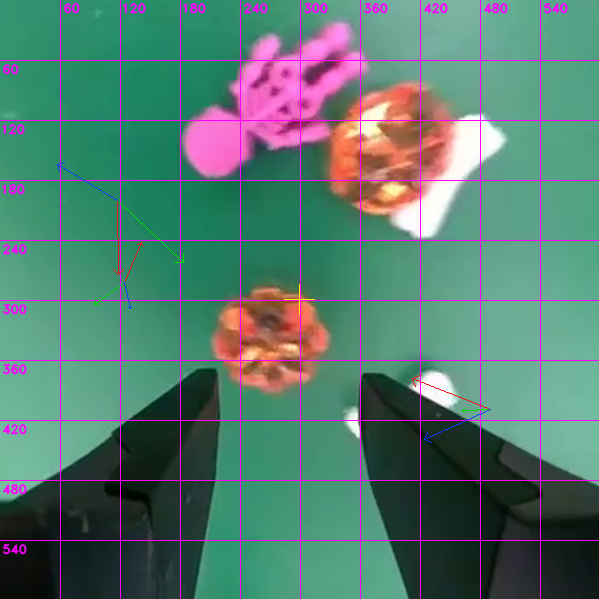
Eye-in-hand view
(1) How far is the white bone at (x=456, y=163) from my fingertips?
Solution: 5.2 centimeters.
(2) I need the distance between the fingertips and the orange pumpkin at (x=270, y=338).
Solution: 1.3 centimeters.
